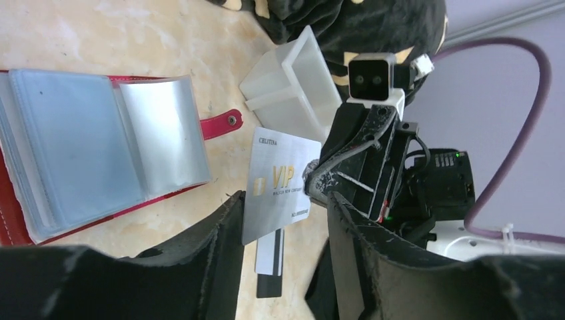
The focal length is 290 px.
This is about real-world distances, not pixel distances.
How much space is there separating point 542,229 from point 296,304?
2.011ft

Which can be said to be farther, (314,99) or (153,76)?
(314,99)

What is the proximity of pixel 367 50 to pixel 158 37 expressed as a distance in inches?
13.90

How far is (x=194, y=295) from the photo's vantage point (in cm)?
6.7

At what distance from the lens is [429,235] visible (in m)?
0.32

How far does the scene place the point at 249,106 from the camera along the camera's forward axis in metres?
0.37

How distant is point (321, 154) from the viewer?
0.732 ft

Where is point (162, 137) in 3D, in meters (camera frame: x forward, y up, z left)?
(0.238, 0.019, 0.103)

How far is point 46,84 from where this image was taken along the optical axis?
171 mm

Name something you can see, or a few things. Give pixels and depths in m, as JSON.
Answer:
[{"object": "silver plastic card", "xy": [283, 183], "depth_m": 0.162}, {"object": "white rectangular plastic tray", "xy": [293, 87], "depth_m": 0.329}, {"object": "red folding card holder", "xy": [80, 153], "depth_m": 0.181}]

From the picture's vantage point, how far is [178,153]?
0.798ft

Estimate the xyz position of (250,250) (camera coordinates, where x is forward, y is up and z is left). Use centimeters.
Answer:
(33.2, -10.4, 4.2)

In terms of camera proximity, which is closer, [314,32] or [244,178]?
[244,178]

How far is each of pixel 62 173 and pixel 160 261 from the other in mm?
154

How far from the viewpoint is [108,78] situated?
0.677 feet

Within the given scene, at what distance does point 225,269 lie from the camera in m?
0.10

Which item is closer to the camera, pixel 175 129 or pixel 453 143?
pixel 175 129

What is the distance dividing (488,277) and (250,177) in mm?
109
